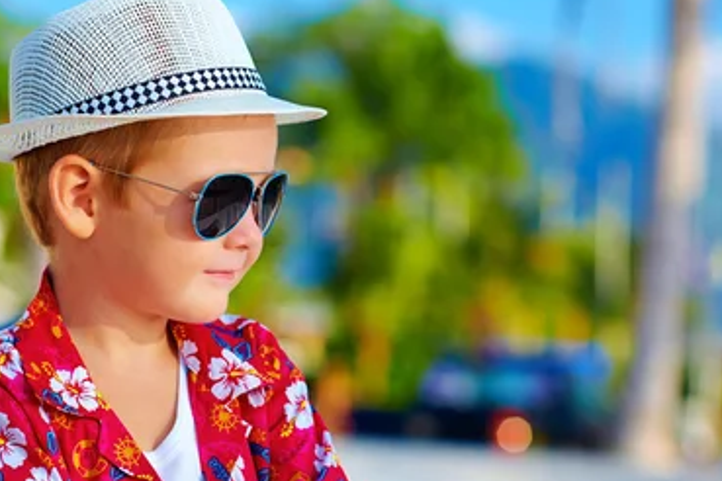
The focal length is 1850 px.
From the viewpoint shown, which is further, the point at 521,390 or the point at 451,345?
the point at 451,345

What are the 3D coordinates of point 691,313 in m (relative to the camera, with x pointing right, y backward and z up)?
(8.66, -48.41, -1.92)

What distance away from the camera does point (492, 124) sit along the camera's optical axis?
4069 cm

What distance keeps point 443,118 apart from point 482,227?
2776 millimetres

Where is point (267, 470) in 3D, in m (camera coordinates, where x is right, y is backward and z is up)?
(-0.09, -1.73, -0.22)

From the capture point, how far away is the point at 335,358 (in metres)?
35.7

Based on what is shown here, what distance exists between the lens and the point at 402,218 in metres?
37.6

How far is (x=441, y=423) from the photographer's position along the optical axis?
2143cm

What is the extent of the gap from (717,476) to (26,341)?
12.0 metres

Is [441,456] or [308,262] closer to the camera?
[441,456]

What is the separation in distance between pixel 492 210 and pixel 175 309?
4024 cm

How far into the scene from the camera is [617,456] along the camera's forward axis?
53.9ft

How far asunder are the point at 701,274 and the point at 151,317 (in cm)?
4293

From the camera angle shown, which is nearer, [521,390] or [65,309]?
[65,309]

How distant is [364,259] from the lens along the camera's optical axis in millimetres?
37219

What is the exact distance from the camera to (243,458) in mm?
1697

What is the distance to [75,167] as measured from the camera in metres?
1.67

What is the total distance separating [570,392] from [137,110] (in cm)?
1867

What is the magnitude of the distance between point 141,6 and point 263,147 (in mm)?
167

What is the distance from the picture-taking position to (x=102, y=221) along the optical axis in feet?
5.52

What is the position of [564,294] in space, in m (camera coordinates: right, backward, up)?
(4.91, -44.70, -1.30)

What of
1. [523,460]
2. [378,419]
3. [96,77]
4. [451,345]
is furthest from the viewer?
[451,345]

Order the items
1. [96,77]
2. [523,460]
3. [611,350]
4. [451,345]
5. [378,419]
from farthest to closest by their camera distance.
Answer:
[611,350]
[451,345]
[378,419]
[523,460]
[96,77]
